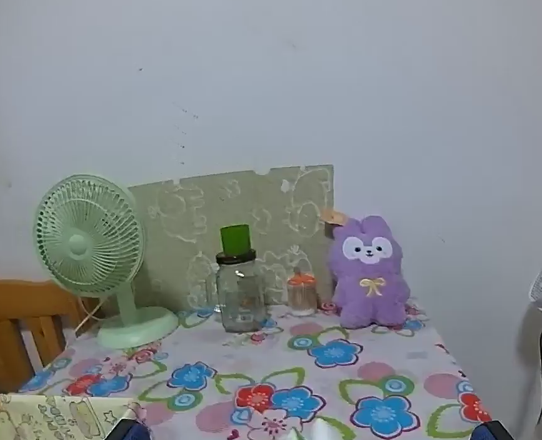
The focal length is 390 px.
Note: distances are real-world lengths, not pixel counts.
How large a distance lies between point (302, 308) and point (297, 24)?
586mm

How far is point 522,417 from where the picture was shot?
2.553 feet

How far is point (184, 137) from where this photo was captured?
0.787 meters

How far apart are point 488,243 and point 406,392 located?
47.2 centimetres

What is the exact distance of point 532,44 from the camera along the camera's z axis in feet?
2.205

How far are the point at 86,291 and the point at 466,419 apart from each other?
62.3 centimetres

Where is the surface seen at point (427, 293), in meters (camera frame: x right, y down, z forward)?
(0.338, 0.149, 0.771)

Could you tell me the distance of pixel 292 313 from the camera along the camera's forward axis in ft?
2.417

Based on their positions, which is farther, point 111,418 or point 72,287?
point 72,287

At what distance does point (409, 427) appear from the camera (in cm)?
35.7

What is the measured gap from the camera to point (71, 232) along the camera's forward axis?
58.4 cm

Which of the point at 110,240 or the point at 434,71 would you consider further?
the point at 434,71

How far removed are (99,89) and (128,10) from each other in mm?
195

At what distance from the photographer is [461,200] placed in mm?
741

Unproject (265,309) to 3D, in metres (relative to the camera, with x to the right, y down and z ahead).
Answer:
(-0.011, 0.167, 0.707)

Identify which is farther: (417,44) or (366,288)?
(417,44)

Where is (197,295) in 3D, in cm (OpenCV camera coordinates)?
(-16.4, 16.2, 82.8)

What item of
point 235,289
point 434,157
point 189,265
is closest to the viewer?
point 235,289

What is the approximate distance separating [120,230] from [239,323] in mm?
266

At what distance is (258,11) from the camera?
73.5cm

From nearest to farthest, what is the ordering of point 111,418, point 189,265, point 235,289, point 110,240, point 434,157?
point 111,418 → point 110,240 → point 235,289 → point 434,157 → point 189,265

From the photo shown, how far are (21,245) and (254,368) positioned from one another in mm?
727

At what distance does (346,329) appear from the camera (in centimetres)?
63.9
